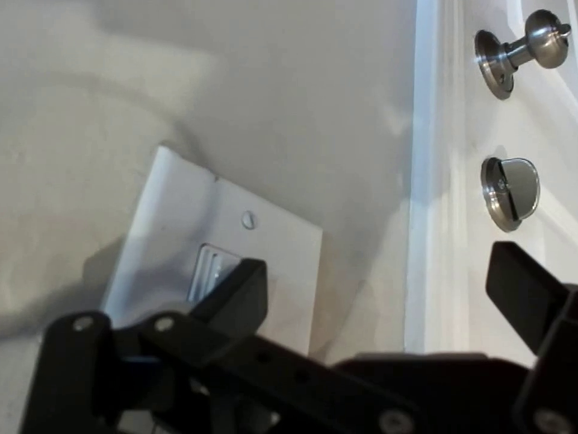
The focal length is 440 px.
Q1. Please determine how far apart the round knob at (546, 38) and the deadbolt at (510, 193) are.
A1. about 136 millimetres

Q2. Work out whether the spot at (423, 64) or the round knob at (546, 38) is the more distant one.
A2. the round knob at (546, 38)

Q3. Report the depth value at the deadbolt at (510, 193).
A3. about 350 millimetres

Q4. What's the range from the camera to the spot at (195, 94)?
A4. about 170 millimetres

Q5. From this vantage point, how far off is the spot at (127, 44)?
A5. about 156 millimetres

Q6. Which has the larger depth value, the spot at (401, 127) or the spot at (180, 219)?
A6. the spot at (401, 127)

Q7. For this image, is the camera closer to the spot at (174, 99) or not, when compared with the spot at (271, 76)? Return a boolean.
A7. true

